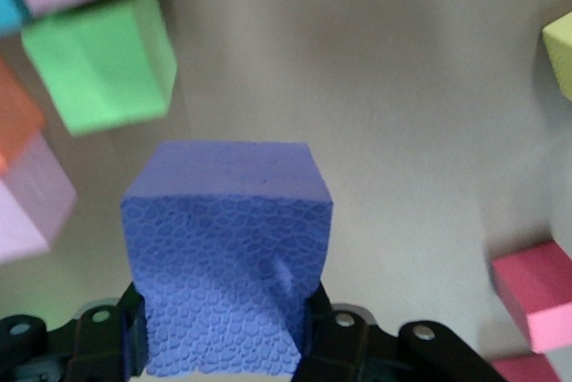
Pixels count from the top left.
Q: Rotate this image 180 degrees: would the green block at (103, 58) then appear higher than the pink block at (555, 305)?
A: No
Q: A rope from the camera is just long enough to reach the pink block at (555, 305). Would it reach the green block at (103, 58) too?
A: Yes
Q: To pan the camera from the pink block at (555, 305) toward the purple block at (2, 218), which way should it turn, right or left?
A: Left
Q: Turn the image a quarter turn counterclockwise. Which of the purple block at (2, 218) or the green block at (103, 58) would then be further right?
A: The purple block
Q: Is it wrong to say the pink block at (555, 305) isn't to the right of the purple block at (2, 218)?
A: Yes
